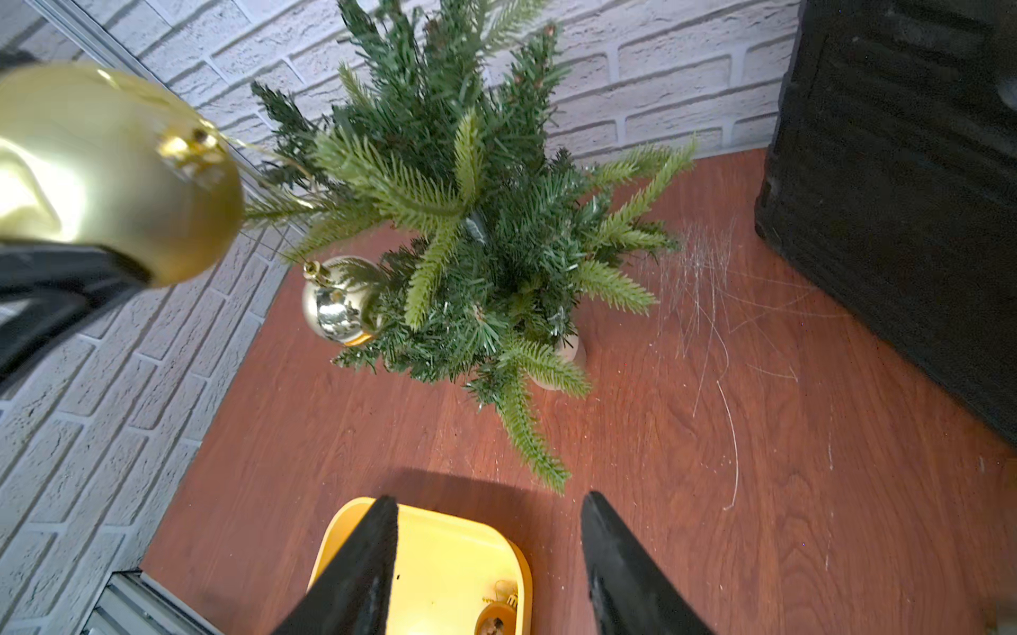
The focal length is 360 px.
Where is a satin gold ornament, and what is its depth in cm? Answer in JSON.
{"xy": [118, 170], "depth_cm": 9.1}
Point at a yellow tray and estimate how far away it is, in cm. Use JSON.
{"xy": [453, 556], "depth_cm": 40.5}
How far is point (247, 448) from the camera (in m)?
0.62
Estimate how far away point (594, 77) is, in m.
0.48
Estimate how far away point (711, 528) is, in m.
0.32
